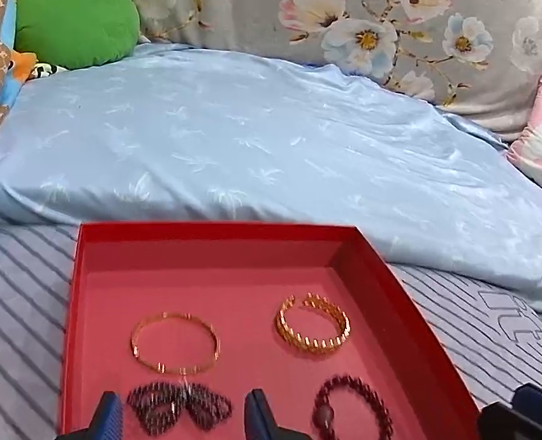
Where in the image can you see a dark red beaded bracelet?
(352, 419)

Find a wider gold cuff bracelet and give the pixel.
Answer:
[312,324]

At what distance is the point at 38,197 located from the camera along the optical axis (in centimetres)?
33.1

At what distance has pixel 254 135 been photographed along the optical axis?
1.776ft

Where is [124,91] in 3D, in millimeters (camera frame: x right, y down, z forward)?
(-239, -231, 621)

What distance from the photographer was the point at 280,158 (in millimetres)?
493

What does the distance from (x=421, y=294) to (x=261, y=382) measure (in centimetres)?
21.1

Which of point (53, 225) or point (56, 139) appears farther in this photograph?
point (56, 139)

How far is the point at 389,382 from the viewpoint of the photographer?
272 mm

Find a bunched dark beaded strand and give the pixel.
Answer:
(178, 408)

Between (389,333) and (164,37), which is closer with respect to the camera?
(389,333)

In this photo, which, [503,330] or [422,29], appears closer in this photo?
[503,330]

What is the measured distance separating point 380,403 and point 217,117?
45.7 cm

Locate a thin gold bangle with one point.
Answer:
(173, 345)

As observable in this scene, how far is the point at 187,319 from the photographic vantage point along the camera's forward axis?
277 millimetres

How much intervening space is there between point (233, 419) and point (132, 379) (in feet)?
0.23

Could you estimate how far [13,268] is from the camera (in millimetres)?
276

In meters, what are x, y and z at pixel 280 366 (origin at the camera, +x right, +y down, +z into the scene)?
(0.009, 0.102, 0.262)

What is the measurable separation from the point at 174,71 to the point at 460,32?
2.789 ft

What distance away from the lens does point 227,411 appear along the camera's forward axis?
8.54 inches

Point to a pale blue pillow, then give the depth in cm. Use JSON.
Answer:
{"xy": [277, 150], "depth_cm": 51.2}

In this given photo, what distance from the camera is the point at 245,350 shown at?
267 millimetres
